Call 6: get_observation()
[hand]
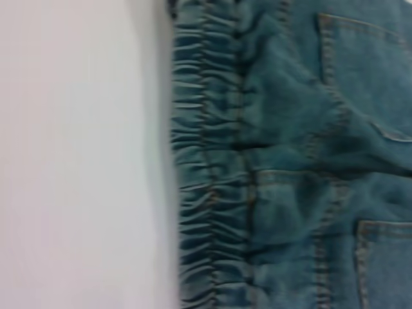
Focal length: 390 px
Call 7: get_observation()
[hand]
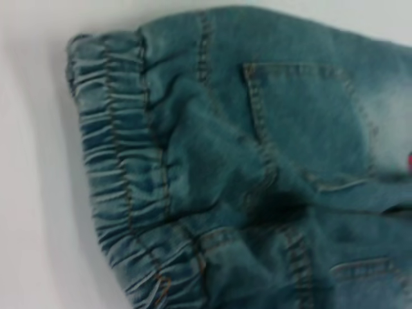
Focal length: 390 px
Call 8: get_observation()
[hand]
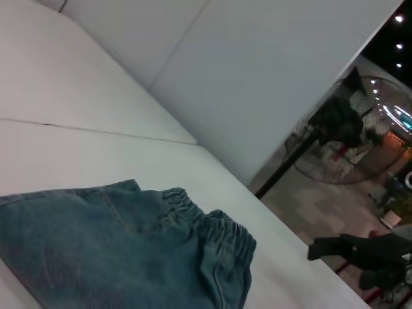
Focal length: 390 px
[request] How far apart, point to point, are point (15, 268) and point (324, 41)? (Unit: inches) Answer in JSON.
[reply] {"answer_in": 30.9}
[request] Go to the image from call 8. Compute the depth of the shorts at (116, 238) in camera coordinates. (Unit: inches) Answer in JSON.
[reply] {"answer_in": 16.5}
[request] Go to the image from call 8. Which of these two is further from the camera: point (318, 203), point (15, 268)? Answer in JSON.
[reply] {"answer": "point (318, 203)"}
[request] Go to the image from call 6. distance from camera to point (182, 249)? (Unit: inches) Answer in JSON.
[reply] {"answer_in": 8.5}
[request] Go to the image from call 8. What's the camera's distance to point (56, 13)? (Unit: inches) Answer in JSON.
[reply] {"answer_in": 44.5}
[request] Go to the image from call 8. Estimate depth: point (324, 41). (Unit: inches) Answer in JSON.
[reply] {"answer_in": 34.6}
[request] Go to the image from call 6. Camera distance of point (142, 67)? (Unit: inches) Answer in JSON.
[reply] {"answer_in": 9.0}
